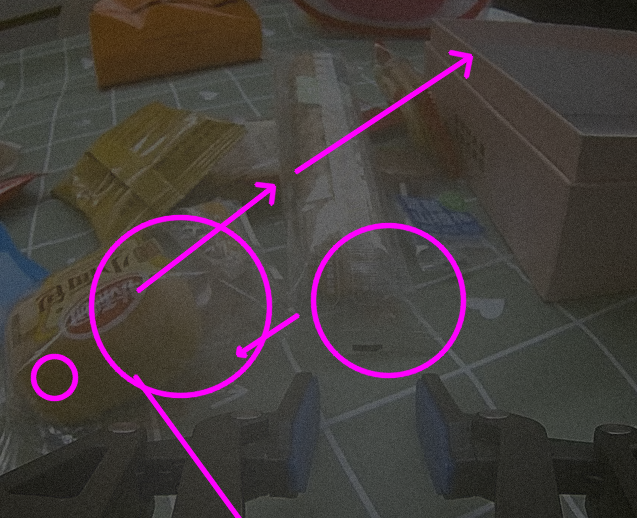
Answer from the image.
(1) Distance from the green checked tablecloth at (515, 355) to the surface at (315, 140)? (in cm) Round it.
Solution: 12 cm
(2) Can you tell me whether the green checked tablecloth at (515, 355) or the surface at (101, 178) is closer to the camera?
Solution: the green checked tablecloth at (515, 355)
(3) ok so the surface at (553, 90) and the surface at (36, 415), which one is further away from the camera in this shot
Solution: the surface at (553, 90)
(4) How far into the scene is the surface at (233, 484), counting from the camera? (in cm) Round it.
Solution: 8 cm
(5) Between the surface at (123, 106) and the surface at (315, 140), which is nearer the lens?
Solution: the surface at (315, 140)
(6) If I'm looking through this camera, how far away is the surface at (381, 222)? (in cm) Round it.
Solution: 20 cm
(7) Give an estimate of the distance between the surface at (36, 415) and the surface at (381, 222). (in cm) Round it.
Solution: 14 cm
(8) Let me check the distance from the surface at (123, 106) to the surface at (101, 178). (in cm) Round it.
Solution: 17 cm
